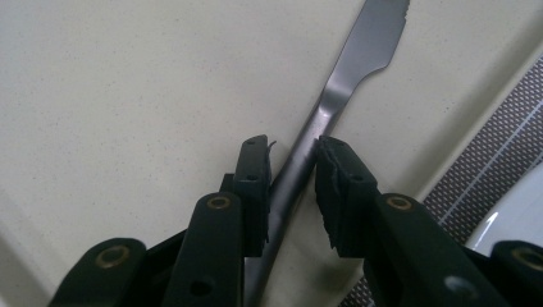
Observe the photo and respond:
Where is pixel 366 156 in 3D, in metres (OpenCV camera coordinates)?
(0.039, 0.001, 0.113)

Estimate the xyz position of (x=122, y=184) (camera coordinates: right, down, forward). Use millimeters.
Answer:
(-61, 13, 113)

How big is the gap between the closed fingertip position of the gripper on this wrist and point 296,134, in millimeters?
14

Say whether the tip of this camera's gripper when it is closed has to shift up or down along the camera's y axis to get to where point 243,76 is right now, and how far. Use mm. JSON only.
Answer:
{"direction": "up", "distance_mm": 40}

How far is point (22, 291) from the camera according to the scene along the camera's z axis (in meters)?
0.100

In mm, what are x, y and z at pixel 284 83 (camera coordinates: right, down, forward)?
(6, -30, 120)

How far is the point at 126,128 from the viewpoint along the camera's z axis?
11.8 cm

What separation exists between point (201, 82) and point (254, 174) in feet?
0.209

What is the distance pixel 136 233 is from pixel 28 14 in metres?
0.115

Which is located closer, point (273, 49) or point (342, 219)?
point (342, 219)

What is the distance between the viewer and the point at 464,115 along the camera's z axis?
0.377 feet

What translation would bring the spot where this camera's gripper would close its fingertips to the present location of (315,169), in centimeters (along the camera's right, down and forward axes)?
(0.9, 0.0, -0.2)

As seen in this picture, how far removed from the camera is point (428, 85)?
11.8 cm

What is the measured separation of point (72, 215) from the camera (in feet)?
0.364

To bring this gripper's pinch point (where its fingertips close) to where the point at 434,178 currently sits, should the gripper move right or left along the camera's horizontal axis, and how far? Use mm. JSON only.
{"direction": "right", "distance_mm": 55}

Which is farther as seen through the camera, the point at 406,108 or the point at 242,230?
the point at 406,108

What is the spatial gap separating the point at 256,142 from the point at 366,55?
6.3cm

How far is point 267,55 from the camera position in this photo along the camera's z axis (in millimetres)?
123

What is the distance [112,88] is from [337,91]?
0.097 metres

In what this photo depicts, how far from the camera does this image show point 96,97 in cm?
12.1

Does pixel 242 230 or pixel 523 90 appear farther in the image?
pixel 523 90

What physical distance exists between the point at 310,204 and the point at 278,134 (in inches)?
1.21

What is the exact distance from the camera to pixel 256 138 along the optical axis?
0.110m

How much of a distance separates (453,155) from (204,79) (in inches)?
4.25

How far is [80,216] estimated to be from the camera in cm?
11.1
